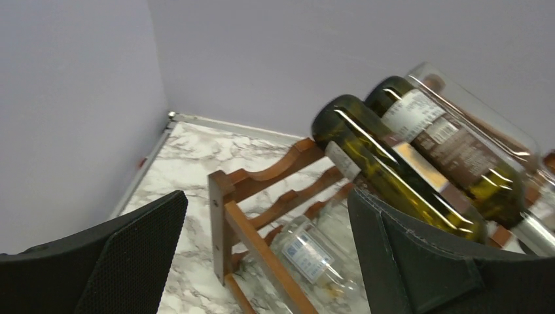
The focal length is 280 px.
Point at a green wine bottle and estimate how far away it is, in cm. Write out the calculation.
Location: (427, 127)
Edges: (381, 82), (520, 212)
Size in pixels = sqrt((520 - 381)**2 + (212 - 82)**2) = 190 px
Actual size ~ 21.4 cm
Distance = focal length * actual size / size in pixels = 280 * 21.4 / 190 = 31.5 cm
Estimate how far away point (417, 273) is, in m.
0.080
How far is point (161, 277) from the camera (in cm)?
11.8
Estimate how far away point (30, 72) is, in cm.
32.9
